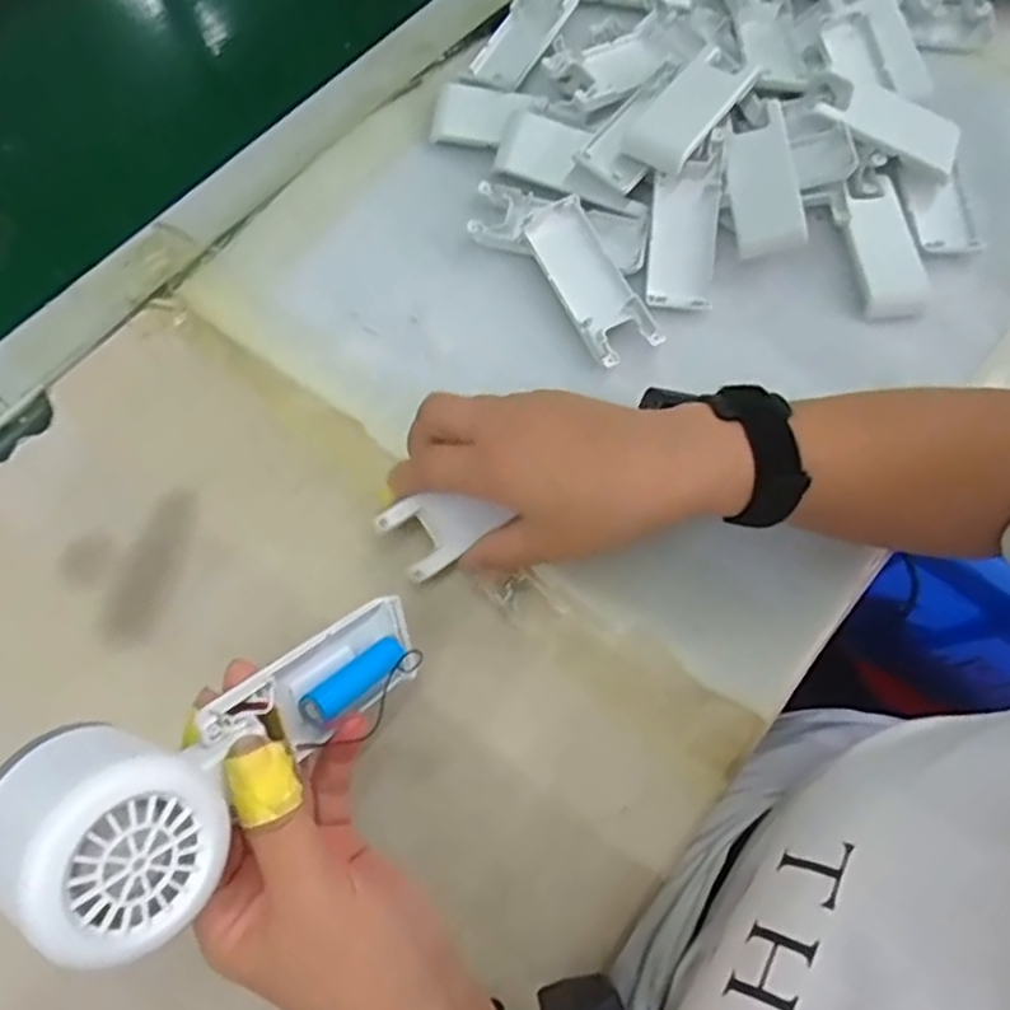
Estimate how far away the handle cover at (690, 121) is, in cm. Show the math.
Opposite edges: (748, 64), (657, 170)
Physical size ≈ 8.3 cm
Apparent size = sqrt((748 - 657)^2 + (170 - 64)^2) = 140 px
Focal length ≈ 810 px
Distance = focal length * physical size / apparent size = 810 * 8.3 / 140 = 48.0 cm
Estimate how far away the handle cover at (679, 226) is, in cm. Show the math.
Opposite edges: (692, 159), (678, 310)
Physical size ≈ 8.9 cm
Apparent size = sqrt((692 - 678)^2 + (310 - 159)^2) = 152 px
Distance = focal length * physical size / apparent size = 810 * 8.9 / 152 = 47.4 cm
